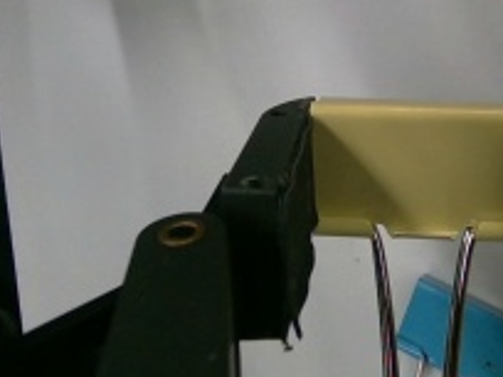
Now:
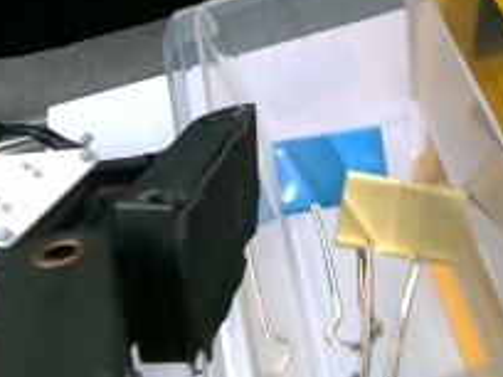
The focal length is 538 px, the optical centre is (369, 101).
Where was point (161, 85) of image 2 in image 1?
out of view
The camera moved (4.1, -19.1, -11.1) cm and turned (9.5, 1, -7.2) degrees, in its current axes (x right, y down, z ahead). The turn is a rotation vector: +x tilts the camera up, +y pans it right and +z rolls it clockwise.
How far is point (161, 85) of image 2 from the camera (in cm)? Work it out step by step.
In image 1: out of view, so can't triangulate
Depth ≈ 50.4 cm
